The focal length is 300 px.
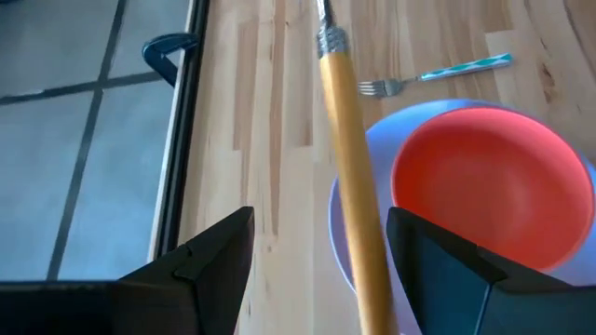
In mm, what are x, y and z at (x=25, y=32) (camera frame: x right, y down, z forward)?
(-2062, -1038, 2244)

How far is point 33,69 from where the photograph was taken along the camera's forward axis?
208.6cm

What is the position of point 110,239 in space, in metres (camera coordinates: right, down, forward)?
(-0.941, 0.344, 1.479)

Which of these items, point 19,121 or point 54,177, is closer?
point 54,177

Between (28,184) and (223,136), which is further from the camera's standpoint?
(28,184)

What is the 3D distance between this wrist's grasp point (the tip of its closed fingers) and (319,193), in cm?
26.4

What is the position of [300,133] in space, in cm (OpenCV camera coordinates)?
(0.0, -4.9, 40.6)

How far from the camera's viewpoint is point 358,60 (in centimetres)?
41.9

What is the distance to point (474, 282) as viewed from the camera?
2.47 inches

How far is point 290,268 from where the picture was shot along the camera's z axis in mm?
354

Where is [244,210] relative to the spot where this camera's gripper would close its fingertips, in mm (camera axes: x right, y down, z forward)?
(-29, -6, -9)

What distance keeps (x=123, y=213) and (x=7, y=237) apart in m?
0.777

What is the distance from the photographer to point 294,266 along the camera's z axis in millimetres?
353

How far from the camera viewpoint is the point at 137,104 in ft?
5.640

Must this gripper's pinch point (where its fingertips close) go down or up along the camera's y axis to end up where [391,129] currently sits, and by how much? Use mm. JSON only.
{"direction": "up", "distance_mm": 66}

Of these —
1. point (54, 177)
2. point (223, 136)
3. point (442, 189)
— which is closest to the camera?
point (442, 189)

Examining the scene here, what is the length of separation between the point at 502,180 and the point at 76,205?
6.332ft

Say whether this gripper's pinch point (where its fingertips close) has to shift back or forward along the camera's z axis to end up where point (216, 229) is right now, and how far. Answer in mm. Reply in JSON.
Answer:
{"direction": "back", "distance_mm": 26}

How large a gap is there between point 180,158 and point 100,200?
4.773 feet

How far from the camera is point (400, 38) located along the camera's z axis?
411mm

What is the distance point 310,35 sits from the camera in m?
0.453

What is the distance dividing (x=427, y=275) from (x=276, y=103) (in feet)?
1.241

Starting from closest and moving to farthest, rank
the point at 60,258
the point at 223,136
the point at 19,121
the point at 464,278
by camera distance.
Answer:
the point at 464,278 < the point at 223,136 < the point at 60,258 < the point at 19,121

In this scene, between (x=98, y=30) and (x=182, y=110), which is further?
(x=98, y=30)

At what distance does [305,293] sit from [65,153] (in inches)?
78.66

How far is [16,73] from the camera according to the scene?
6.936 feet

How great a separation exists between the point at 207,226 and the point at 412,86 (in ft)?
1.062
